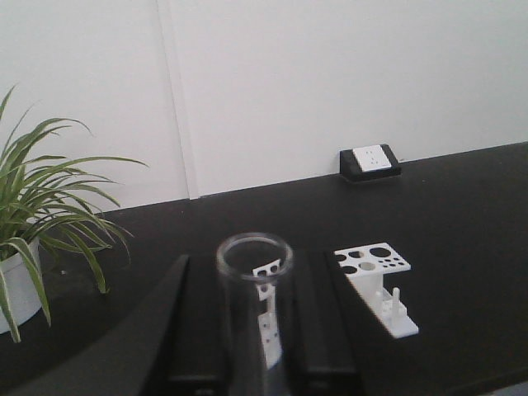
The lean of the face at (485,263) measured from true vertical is 90 degrees.
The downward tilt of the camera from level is 24 degrees.
